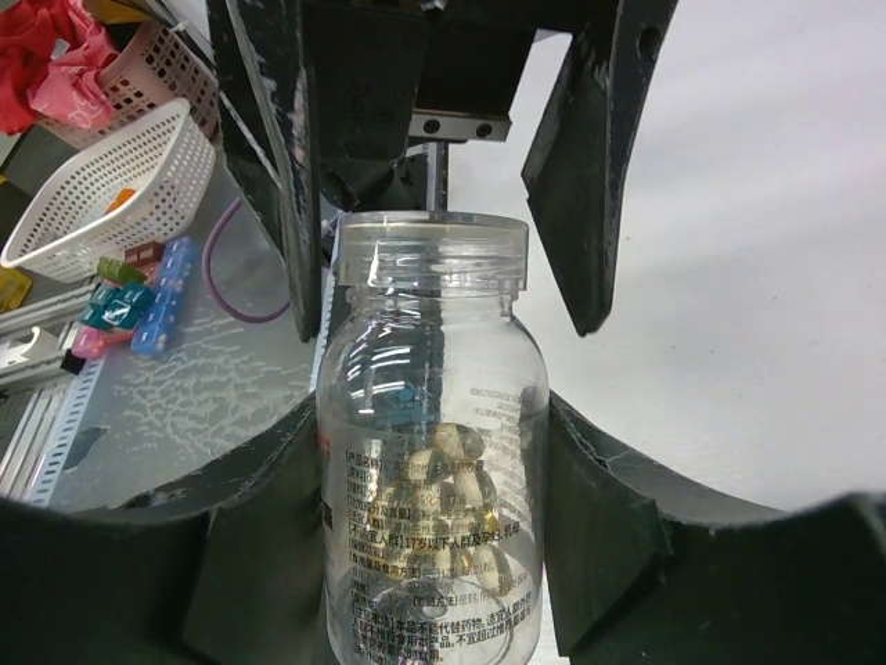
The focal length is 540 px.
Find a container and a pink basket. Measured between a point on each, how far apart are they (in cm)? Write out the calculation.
Container: pixel (432, 388), depth ≈ 9.7 cm
Pink basket: pixel (155, 69), depth ≈ 79.0 cm
Offset across the image ≈ 58.1 cm
Depth offset = 79.0 − 9.7 = 69.3 cm
Distance = √(offset across the image² + depth offset²) = √(58.1² + 69.3²) = 90.4 cm
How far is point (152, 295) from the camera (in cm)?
67.5
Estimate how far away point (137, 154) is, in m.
0.88
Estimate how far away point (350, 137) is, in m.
0.18
